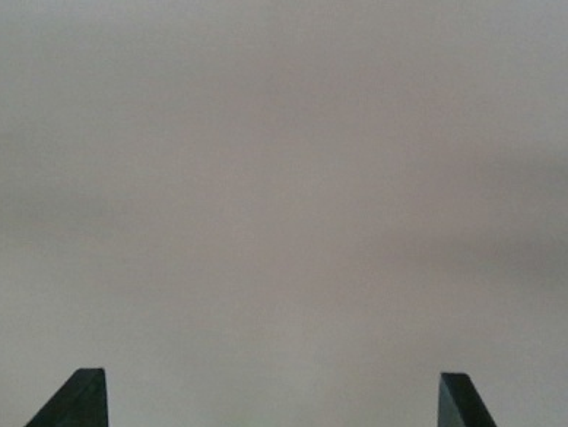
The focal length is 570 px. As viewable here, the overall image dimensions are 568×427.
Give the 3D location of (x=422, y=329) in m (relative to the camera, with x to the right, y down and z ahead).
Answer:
(0.157, 0.130, 0.639)

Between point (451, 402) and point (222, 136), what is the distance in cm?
48.0

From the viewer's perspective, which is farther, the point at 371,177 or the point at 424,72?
the point at 371,177

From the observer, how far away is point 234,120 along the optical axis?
0.578 metres

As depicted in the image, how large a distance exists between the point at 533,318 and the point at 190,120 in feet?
1.413

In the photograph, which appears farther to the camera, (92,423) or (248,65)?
(248,65)

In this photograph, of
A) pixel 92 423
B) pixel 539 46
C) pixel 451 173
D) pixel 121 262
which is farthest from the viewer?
pixel 121 262

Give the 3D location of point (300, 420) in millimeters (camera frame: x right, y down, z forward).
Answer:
(21, 249, 699)

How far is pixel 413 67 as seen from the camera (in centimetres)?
54.1

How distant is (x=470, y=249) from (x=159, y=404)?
1.364 ft

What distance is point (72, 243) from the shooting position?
2.118ft

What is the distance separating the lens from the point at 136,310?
668 mm

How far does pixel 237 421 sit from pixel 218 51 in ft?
1.447

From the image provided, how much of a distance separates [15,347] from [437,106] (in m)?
0.564

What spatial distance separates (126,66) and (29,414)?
0.458 metres

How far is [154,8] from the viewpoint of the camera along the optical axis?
21.53 inches

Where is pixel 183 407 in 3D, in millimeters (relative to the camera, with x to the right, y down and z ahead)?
(-121, 234, 709)

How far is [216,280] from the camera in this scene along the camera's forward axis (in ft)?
2.111

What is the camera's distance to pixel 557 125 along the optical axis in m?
0.544

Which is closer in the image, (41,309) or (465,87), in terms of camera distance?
(465,87)

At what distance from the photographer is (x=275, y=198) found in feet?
1.975

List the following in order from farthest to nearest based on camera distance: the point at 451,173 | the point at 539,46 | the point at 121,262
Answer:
the point at 121,262
the point at 451,173
the point at 539,46

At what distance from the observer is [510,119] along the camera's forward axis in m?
0.548
